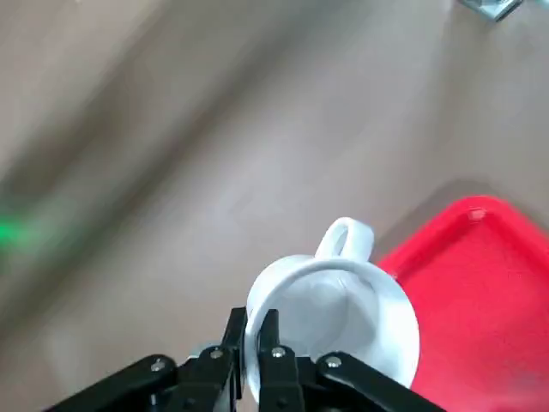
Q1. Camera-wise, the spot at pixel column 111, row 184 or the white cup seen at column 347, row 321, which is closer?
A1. Closer: the white cup seen at column 347, row 321

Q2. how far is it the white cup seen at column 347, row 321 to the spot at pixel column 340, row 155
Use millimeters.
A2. It's about 280 mm.

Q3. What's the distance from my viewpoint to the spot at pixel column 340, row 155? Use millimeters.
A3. 425 mm.

